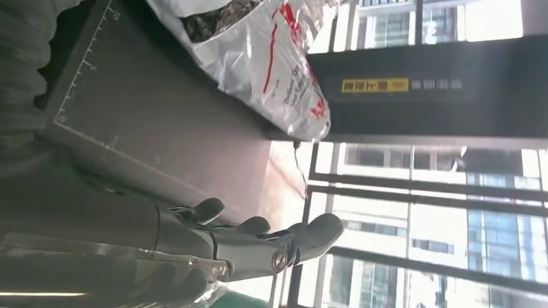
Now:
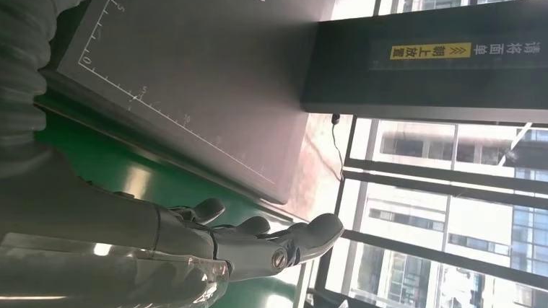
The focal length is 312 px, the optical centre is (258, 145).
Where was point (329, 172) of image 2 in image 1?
[294, 192]
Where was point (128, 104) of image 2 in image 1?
[102, 153]
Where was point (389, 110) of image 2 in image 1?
[343, 137]
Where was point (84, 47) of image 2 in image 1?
[59, 107]
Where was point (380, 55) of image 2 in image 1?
[333, 88]
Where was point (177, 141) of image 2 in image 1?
[148, 182]
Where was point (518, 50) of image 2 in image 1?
[446, 85]
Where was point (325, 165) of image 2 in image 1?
[289, 186]
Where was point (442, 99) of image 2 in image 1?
[388, 128]
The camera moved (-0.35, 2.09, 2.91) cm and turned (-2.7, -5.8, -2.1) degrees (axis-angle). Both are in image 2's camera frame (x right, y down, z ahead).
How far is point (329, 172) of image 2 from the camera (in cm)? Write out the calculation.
Same point in image 1: (294, 192)
Lens distortion: small
Without the rotation = (294, 192) rotated by (2.7, 5.8, 2.1) degrees = (325, 180)
Shift in y = 180 - 172 = 8 px, too small to triangulate
Depth ≈ 72.4 cm
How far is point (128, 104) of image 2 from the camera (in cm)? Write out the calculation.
Same point in image 1: (102, 153)
Lens distortion: small
Without the rotation = (102, 153) rotated by (2.7, 5.8, 2.1) degrees = (140, 133)
Shift in y = 133 - 104 = 29 px
Pixels from centre = 133 - 145 = -12 px
Depth = (focal length × move down - pixels from centre × move ahead) / shift = (312 × 2.09 - (-12) × 2.91) / 29 = (652.08 - (-34.92)) / 29 = 687 / 29 = 23.7 cm
